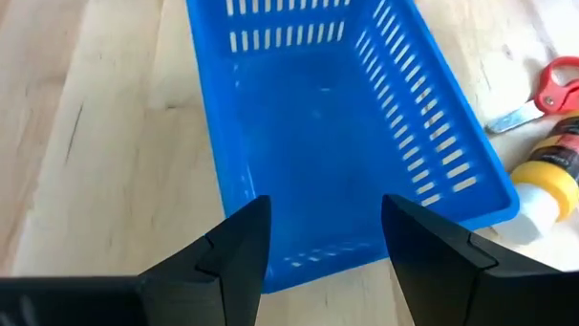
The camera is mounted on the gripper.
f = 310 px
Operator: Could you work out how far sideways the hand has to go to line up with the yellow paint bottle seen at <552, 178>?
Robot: right: 4.8 in
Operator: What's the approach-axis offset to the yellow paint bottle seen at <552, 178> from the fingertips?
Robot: ~2.1 in
